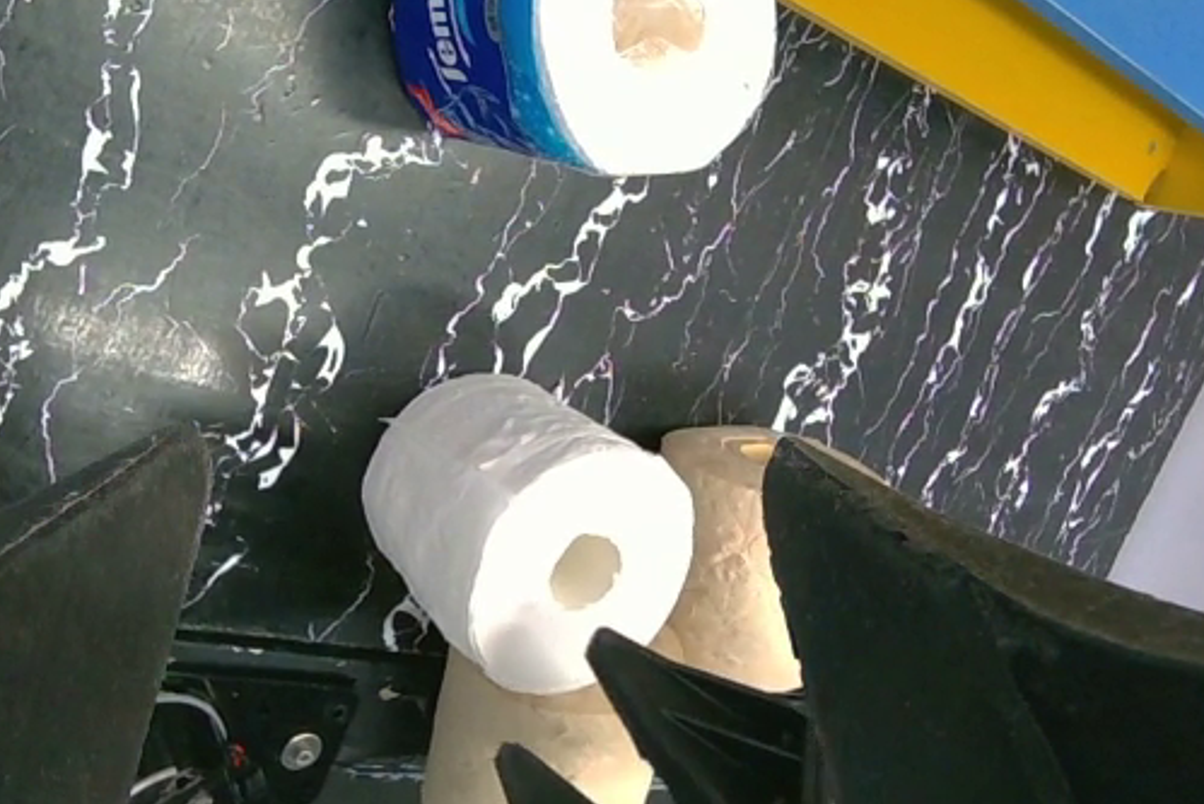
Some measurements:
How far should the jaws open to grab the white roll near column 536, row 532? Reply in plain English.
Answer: Roughly 10.3 cm.
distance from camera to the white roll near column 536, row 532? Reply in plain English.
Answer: I'd say 36.1 cm.
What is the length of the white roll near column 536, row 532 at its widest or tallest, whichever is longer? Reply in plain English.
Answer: Probably 14.5 cm.
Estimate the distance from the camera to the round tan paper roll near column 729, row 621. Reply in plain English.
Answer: Around 46.4 cm.
